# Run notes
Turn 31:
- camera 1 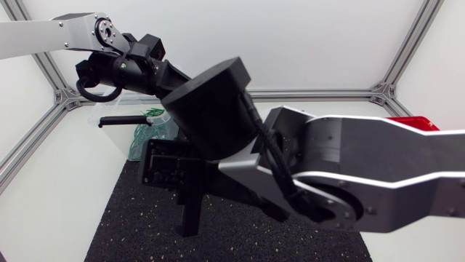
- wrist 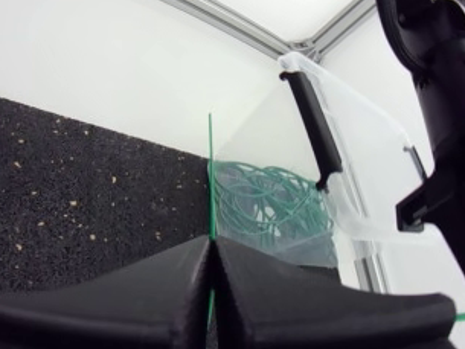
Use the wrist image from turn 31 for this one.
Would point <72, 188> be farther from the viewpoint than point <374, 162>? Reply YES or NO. NO
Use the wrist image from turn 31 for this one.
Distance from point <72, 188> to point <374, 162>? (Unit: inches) 17.1 inches
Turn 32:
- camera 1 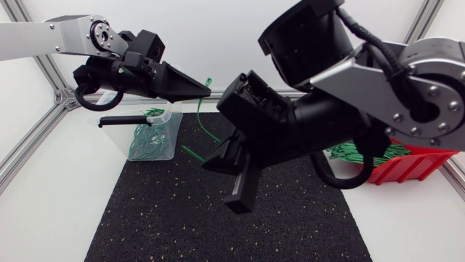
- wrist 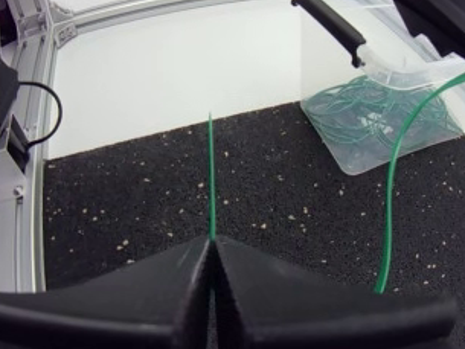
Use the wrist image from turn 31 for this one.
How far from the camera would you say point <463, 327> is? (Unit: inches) 17.2 inches
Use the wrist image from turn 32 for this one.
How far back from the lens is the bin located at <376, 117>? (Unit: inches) 13.0 inches
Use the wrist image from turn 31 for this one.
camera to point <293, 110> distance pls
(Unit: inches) 12.1 inches
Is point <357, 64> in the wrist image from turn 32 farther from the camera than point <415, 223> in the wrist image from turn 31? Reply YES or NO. YES
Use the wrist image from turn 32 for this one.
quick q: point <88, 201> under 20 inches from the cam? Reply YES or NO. YES
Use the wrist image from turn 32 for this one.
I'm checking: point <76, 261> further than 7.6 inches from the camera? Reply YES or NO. YES
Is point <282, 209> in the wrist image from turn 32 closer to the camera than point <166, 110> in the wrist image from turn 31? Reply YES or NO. YES
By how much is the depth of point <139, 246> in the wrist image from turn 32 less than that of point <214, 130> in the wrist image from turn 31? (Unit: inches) 5.9 inches
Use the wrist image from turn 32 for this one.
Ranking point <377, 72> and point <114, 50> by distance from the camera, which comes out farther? Point <114, 50>
